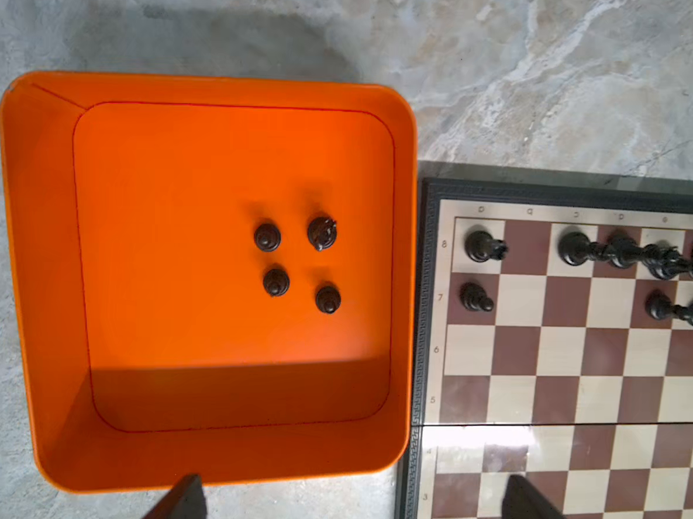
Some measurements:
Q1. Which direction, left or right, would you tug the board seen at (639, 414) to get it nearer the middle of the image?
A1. left

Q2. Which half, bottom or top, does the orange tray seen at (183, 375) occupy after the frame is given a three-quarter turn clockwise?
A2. bottom

